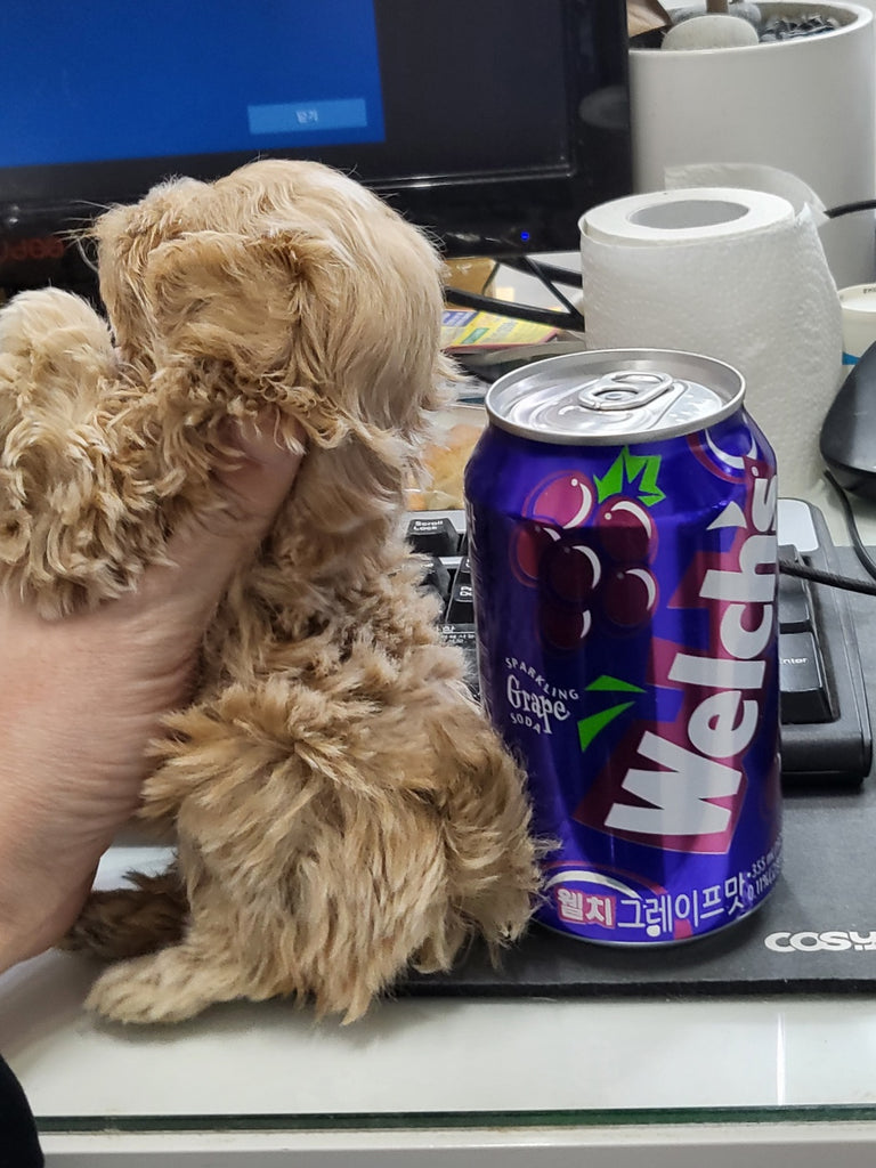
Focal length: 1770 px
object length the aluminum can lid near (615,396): 5.6 centimetres.
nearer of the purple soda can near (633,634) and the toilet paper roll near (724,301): The purple soda can.
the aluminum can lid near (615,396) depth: 38.6 centimetres.
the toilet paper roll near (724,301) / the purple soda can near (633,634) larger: The purple soda can.
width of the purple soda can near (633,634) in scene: 6.2 centimetres.
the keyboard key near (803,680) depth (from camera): 45.1 centimetres.
